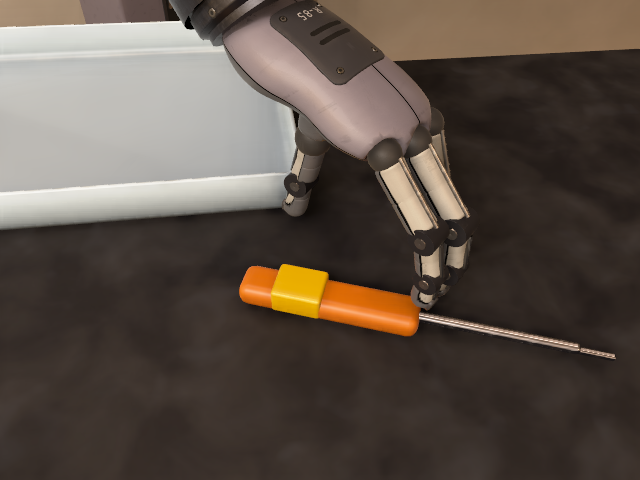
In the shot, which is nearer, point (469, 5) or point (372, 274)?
point (372, 274)

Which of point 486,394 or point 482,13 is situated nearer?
point 486,394

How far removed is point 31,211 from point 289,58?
0.590ft

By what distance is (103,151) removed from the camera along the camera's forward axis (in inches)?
13.94

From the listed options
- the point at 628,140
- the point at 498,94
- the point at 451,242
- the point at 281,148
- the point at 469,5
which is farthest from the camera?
the point at 469,5

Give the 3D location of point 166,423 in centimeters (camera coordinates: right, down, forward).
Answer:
(-6.5, 7.8, 22.7)

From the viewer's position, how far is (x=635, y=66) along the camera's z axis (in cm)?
46.7

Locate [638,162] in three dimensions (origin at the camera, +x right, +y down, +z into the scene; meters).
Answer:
(0.218, -0.053, 0.368)

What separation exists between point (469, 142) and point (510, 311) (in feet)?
0.487

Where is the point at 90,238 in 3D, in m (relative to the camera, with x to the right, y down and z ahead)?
(-0.129, -0.001, 0.302)

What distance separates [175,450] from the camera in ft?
0.720

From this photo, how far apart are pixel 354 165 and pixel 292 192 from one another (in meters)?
0.079

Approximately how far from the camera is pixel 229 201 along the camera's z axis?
311 mm

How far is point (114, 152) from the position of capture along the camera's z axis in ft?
1.161

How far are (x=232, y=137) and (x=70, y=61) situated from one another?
175mm

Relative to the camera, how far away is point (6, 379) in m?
0.240

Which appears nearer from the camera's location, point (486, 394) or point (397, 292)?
point (486, 394)

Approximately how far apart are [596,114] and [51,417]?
0.410 metres

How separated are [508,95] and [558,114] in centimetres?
4.1

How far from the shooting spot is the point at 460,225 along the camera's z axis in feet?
0.728

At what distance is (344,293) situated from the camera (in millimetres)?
263

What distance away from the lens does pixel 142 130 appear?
37.2 cm

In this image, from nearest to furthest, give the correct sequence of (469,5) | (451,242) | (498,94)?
(451,242)
(498,94)
(469,5)
